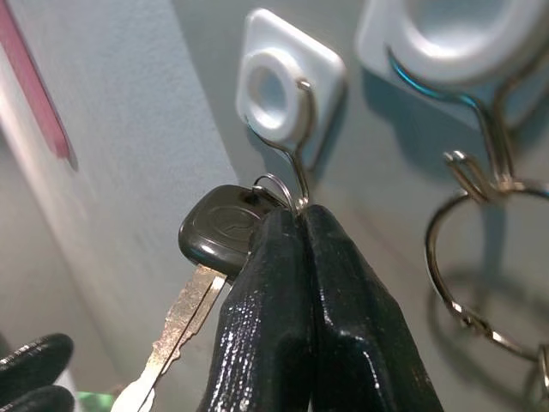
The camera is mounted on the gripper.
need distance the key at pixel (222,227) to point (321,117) 0.044 m
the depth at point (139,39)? 0.188 m
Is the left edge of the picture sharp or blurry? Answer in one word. Blurry
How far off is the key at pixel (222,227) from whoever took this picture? 0.107 m
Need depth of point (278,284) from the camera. 0.063 m
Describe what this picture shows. Black gripper fingers are at a key with a dark head that is by a metal hook on a grey surface, with another hook holding a metal ring to the right.
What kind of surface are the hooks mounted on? They are mounted on a smooth, plain grey upright surface.
